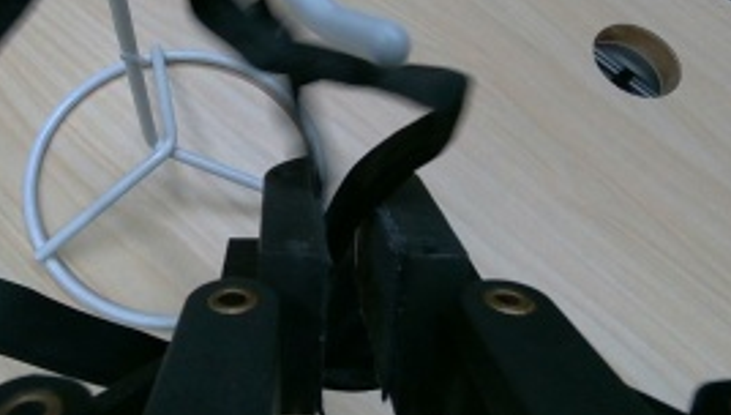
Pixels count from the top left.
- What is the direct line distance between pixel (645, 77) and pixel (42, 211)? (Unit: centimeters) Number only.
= 32.7
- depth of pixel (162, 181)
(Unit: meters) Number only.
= 0.263
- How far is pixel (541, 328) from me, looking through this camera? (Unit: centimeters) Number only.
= 7.0
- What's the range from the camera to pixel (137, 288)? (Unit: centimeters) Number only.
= 24.4
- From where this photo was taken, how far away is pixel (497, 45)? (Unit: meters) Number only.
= 0.331
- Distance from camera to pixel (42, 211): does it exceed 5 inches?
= yes
